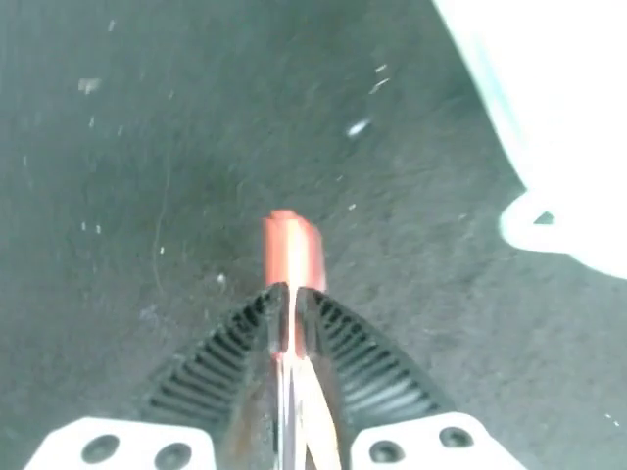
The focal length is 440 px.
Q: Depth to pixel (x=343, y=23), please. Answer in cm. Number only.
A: 15.9
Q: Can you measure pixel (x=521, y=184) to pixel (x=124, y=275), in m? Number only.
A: 0.158
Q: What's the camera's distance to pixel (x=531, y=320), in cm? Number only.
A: 19.4
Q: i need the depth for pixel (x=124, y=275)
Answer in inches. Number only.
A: 6.0
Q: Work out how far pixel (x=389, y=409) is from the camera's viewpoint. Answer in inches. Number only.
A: 3.4
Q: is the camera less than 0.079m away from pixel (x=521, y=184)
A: no
